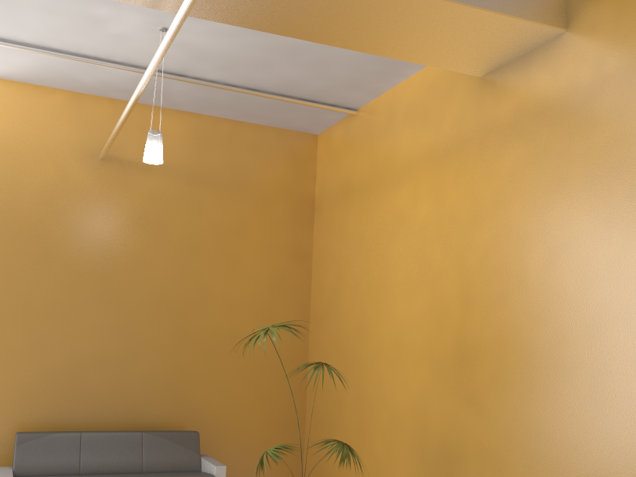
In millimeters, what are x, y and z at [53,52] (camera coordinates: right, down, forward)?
(-2577, -1812, 6720)

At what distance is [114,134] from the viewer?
6.91 m

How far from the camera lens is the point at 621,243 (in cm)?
444

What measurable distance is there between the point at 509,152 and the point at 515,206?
0.45 metres

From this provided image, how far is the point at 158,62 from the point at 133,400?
4154mm

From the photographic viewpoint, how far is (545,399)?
4891 mm

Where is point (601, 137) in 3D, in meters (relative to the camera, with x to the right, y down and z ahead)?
(1.90, -0.68, 4.68)

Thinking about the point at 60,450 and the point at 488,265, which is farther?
the point at 60,450

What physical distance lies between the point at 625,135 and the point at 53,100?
235 inches

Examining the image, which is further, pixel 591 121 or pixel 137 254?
pixel 137 254

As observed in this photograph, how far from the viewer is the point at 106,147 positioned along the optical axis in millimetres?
7407

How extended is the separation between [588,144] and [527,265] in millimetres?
983

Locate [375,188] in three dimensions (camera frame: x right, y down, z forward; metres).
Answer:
(0.62, -0.54, 7.49)

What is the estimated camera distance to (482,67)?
5770 mm

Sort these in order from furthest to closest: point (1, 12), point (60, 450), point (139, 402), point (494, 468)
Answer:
point (139, 402), point (60, 450), point (1, 12), point (494, 468)

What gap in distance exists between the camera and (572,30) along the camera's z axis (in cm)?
504

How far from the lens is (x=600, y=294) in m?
4.54

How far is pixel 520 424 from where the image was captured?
5.09m

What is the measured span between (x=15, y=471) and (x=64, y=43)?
4.17 meters

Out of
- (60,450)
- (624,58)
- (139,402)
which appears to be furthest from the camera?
(139,402)

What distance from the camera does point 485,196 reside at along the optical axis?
574cm

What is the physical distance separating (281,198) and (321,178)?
58 centimetres

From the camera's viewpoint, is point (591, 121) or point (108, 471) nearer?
point (591, 121)
